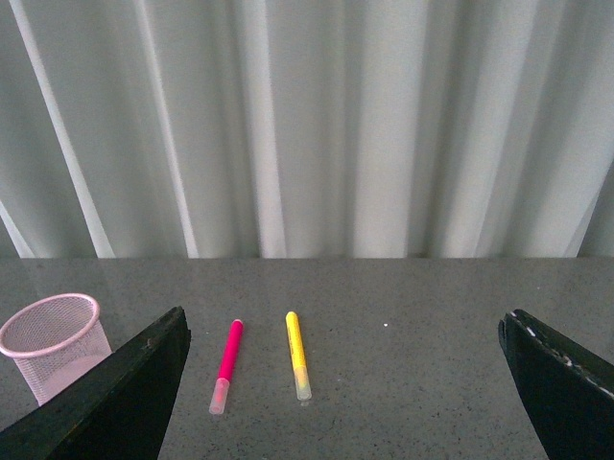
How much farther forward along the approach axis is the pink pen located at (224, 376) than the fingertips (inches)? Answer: 8.5 in.
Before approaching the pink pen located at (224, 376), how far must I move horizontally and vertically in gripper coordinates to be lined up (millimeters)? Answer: Left by 102 mm, then down by 283 mm.
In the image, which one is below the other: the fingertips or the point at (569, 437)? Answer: The point at (569, 437).
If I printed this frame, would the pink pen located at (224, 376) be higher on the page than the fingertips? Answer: No.
